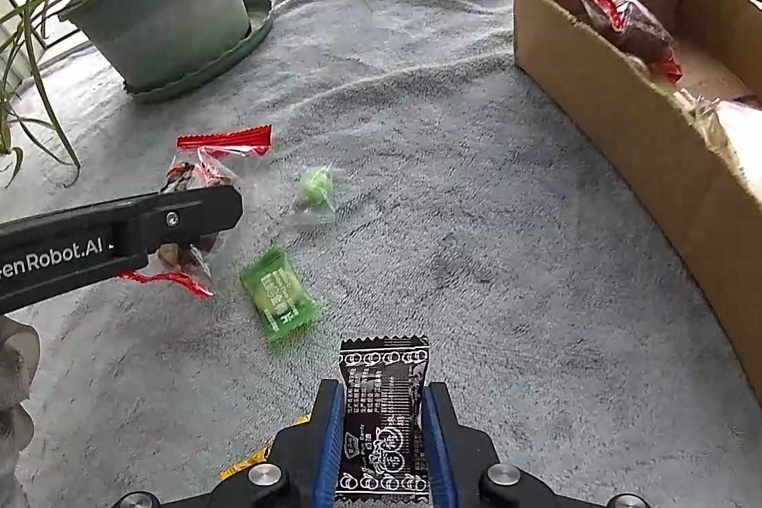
the green packet at pixel column 285, row 307 physical width: 2 centimeters
more distant of the green packet at pixel column 285, row 307 / the potted plant at pixel column 163, row 9: The potted plant
distance the green packet at pixel column 285, row 307 to the potted plant at pixel column 163, row 9: 24 centimeters
